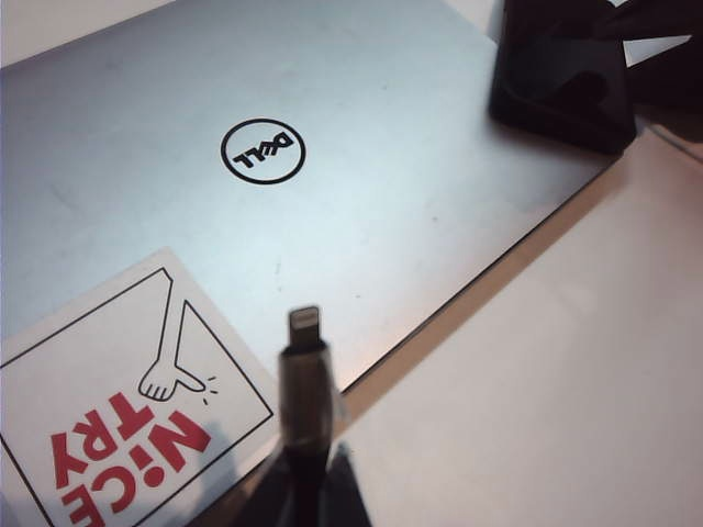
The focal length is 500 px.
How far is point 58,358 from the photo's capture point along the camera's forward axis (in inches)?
7.33

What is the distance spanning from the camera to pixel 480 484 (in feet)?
0.666

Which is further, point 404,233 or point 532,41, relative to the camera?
point 532,41

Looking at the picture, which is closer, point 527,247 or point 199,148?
point 199,148

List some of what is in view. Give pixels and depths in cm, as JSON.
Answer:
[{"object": "silver Dell laptop", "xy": [276, 165], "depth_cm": 24.0}]

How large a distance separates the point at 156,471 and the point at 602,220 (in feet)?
0.810

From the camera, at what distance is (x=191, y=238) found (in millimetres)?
216

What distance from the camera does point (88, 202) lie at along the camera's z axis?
0.713ft

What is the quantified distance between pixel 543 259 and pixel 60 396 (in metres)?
0.222

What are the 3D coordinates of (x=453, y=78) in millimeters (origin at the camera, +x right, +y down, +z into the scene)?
(52, -106, 284)

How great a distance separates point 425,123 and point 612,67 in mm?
131

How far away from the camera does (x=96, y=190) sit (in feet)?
0.723

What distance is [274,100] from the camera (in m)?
0.259

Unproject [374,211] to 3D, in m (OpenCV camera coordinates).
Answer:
(0.006, -0.025, 0.235)

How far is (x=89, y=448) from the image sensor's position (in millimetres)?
174

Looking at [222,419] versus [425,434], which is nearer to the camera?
[222,419]

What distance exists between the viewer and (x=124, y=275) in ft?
0.671

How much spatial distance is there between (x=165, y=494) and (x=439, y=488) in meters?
0.103
